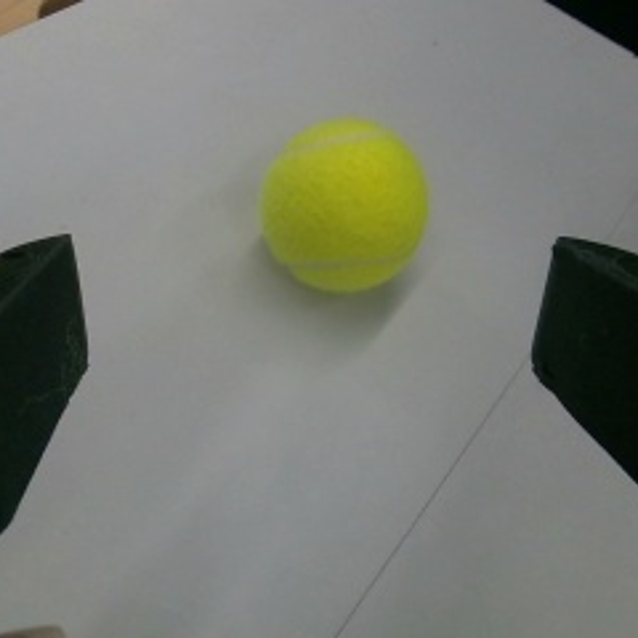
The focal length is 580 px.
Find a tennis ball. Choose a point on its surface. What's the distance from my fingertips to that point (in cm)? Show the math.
Where the fingertips would meet: at (299, 294), depth ≈ 10.8 cm
Tennis ball: at (346, 200), depth ≈ 20.2 cm
Forward = object depth - fingertip depth = 20.2 - 10.8 = 9.4 cm
Right of the fingertips ≈ 2.1 cm
Down from the fingertips ≈ -3.7 cm
Straight-line distance = √(forward² + right² + down²) = √(9.4² + 2.1² + (-3.7)²) = 10.3 cm
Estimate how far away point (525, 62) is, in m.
0.37
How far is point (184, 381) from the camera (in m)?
0.22
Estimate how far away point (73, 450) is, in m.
0.20
